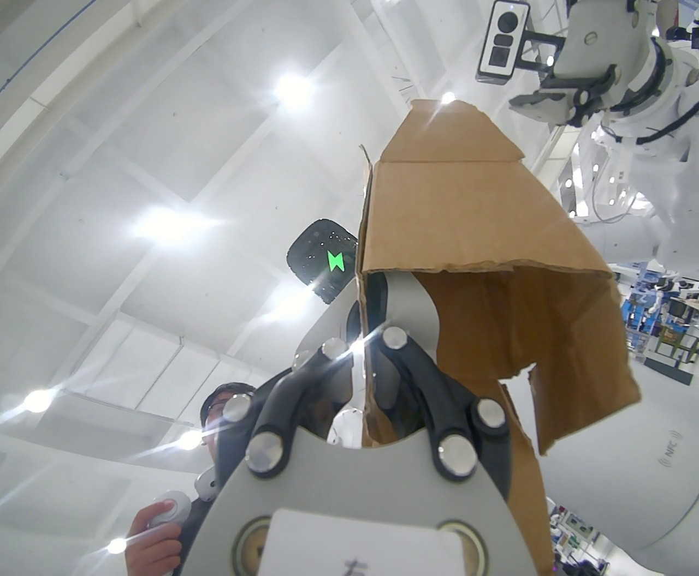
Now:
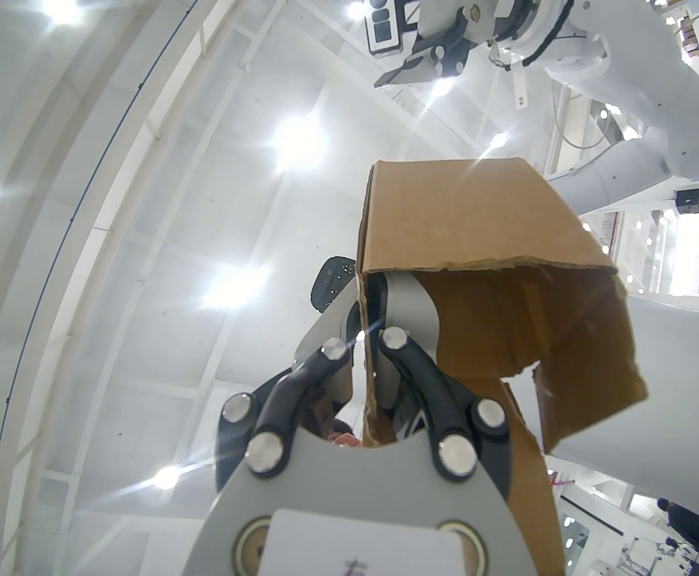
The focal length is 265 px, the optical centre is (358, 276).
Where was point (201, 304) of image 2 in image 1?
[128, 225]
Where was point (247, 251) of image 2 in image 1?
[199, 185]
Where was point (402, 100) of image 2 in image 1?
[407, 96]
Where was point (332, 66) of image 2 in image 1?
[354, 30]
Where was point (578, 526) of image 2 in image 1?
hidden
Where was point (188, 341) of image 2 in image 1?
[100, 261]
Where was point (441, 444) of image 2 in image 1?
on the gripper
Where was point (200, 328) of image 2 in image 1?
[118, 252]
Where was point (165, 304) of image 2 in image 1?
[84, 212]
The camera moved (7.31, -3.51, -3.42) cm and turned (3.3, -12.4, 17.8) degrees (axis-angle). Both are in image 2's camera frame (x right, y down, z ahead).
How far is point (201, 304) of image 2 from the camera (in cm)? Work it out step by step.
Match in image 1: (128, 225)
Lens distortion: too large to triangulate
Estimated depth ≈ 359.8 cm
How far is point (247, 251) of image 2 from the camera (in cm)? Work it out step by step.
Match in image 1: (199, 185)
Lens distortion: too large to triangulate
Estimated depth ≈ 357.6 cm
